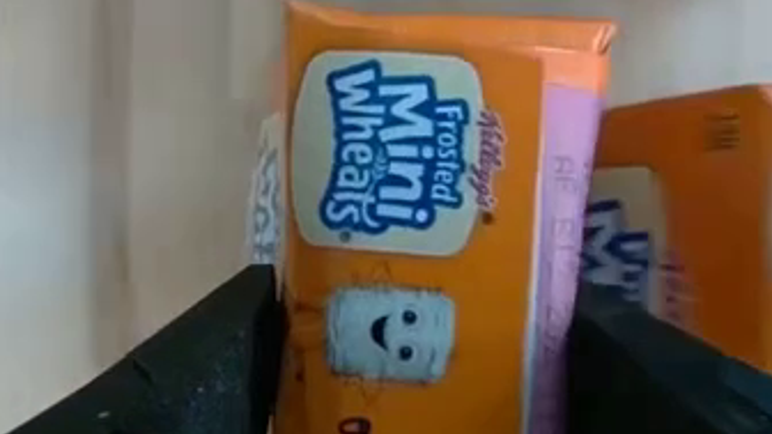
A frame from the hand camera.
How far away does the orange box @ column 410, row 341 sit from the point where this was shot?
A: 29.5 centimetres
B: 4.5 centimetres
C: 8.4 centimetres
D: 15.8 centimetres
C: 8.4 centimetres
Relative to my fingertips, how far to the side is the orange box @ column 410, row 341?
0.4 centimetres to the left.
